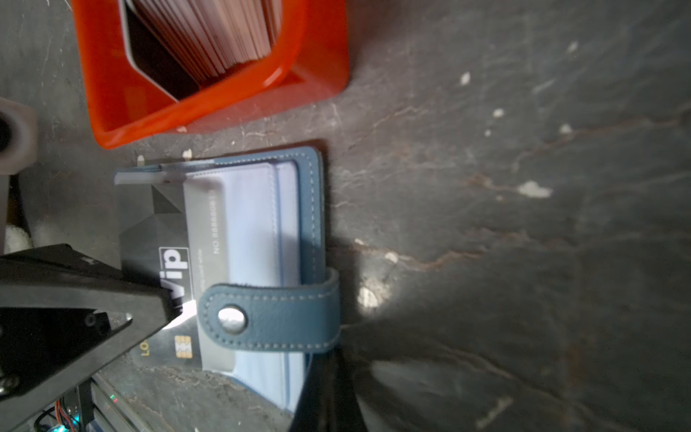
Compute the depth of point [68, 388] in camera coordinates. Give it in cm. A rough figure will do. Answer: ~10 cm
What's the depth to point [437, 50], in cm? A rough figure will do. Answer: ~7 cm
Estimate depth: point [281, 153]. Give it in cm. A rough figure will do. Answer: ~9 cm
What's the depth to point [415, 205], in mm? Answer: ~77 mm
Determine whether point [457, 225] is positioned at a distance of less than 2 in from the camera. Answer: no
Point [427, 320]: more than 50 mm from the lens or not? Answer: yes
